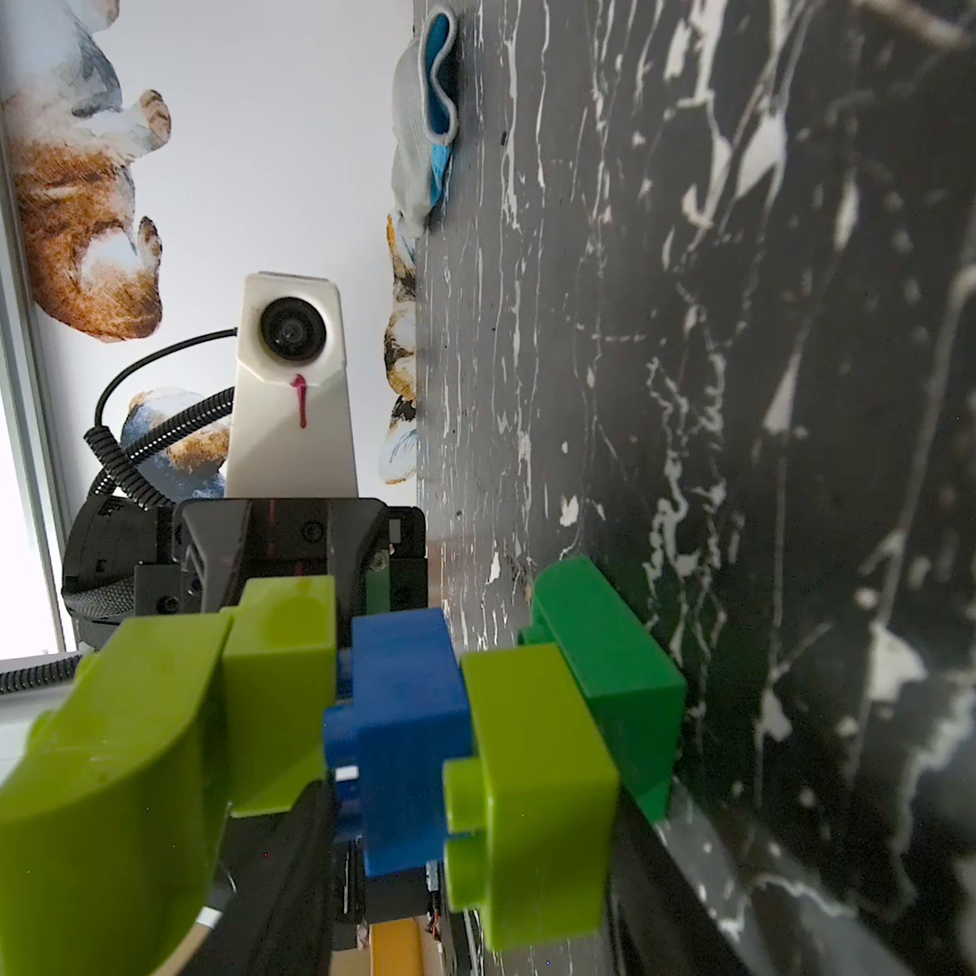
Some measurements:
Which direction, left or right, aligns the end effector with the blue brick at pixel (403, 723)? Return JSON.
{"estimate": "left"}
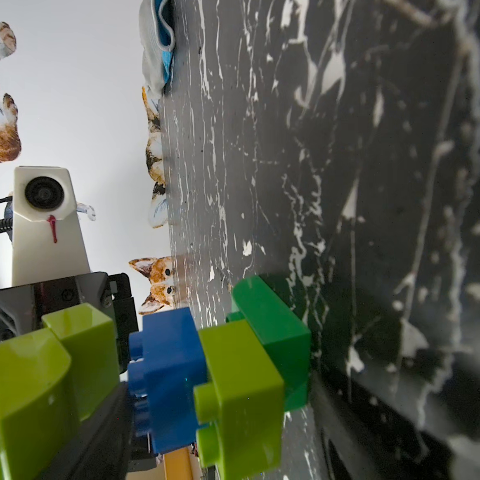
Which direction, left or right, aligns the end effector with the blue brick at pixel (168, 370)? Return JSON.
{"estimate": "left"}
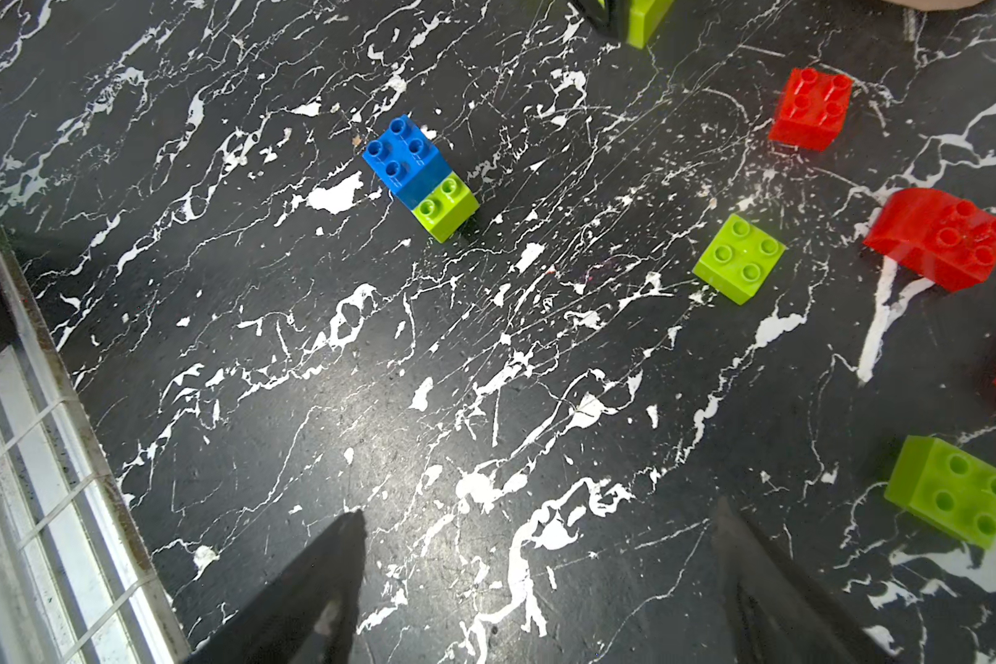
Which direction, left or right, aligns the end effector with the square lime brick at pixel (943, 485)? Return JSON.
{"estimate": "right"}
